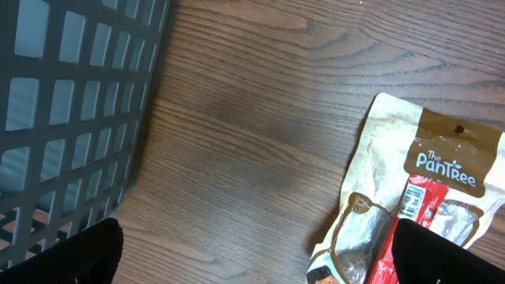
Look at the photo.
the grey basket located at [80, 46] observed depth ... 13.7 cm
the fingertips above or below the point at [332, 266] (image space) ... Above
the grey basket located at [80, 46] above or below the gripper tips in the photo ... Above
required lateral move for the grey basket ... Left
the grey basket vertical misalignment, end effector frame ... Up: 5.9 cm
